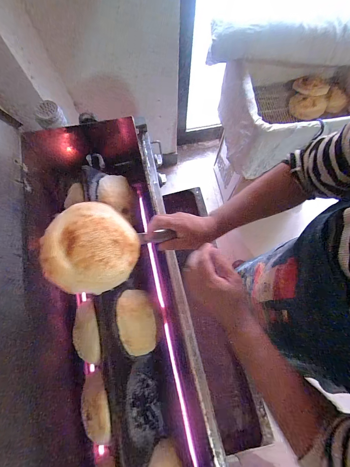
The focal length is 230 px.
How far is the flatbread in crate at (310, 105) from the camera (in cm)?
96.7
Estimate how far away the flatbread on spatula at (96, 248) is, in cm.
34.0
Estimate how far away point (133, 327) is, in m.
0.467
